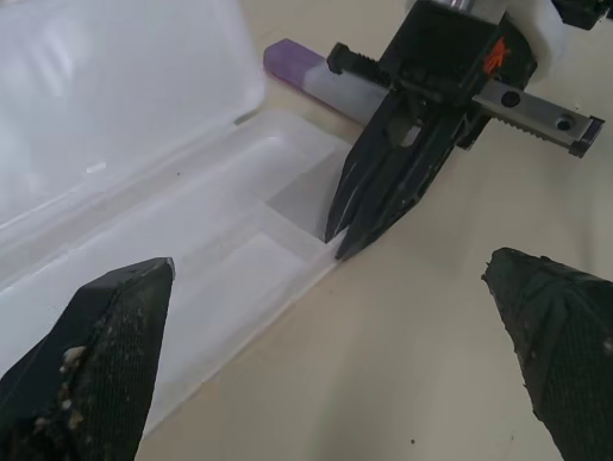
Am I right that point 97,440 is closer to the camera than point 33,222, or not? (Y/N) Y
Based on this photo, what's the distance between point 593,281 and point 487,58, in centimetres? Number only. 11.5
Work out how far point 592,315 is from the camera's viewpoint. (Unit: centimetres) Number only. 7.0
